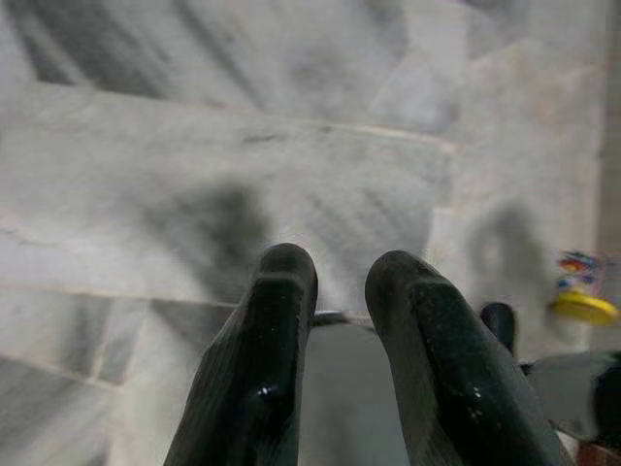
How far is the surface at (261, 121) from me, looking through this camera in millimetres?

642

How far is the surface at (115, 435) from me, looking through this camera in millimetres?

570

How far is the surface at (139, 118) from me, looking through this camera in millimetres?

614

